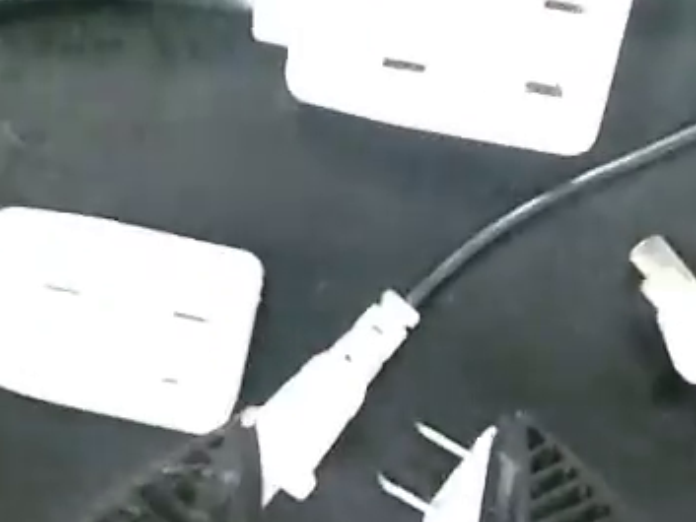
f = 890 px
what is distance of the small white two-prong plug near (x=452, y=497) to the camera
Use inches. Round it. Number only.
7
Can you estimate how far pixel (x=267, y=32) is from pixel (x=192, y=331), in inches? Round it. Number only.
2
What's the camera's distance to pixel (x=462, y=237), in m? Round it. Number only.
0.17
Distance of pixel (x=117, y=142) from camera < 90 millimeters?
nope
